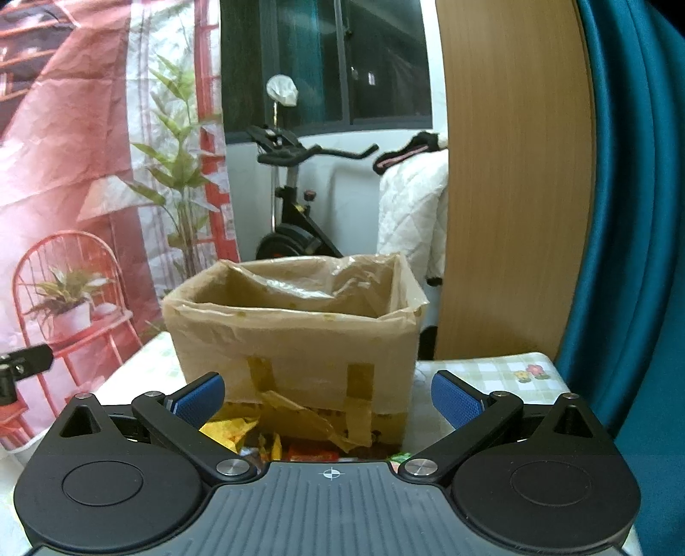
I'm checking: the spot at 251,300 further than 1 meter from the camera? No
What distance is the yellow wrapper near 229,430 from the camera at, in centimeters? 36.3 centimeters
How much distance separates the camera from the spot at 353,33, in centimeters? 125.8 centimeters
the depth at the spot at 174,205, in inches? 41.2 inches
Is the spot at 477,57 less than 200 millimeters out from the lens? No
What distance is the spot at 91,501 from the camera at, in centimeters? 3.6 centimeters
